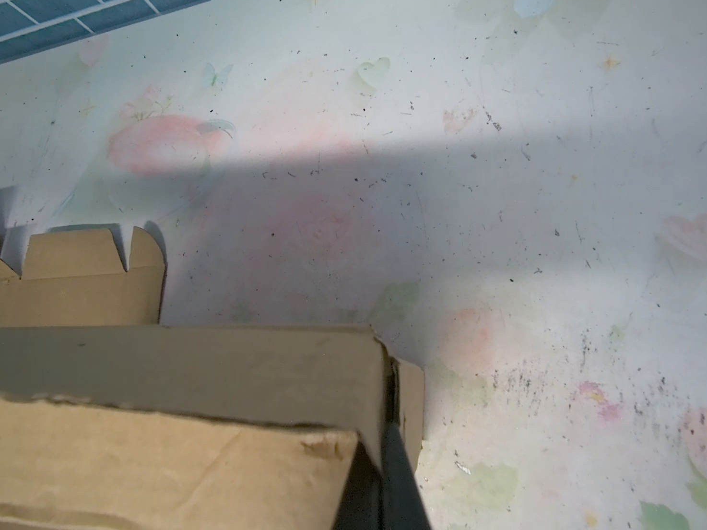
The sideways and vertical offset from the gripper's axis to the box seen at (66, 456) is 11.1 centimeters to the left and 2.5 centimeters down.
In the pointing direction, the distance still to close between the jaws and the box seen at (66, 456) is 1.3 centimeters.
